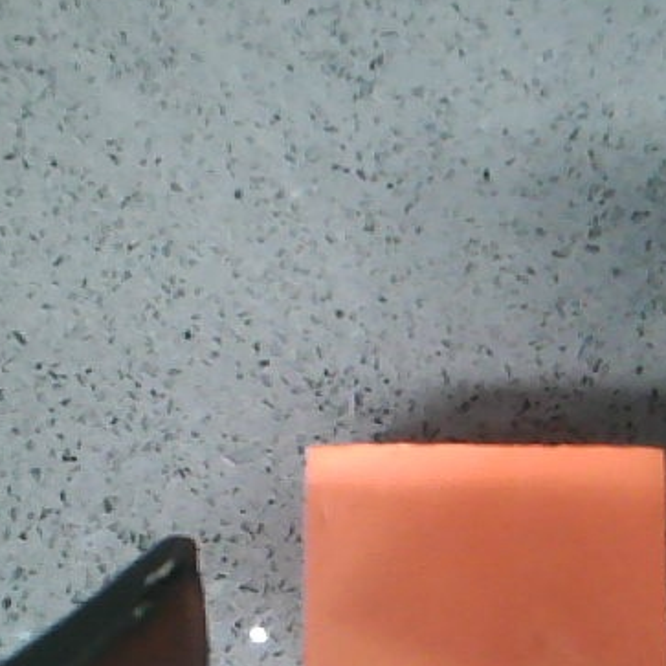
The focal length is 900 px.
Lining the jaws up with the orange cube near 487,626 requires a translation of 0.1 centimetres right and 2.0 centimetres down.
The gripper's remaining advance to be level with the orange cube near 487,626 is 2.1 centimetres.
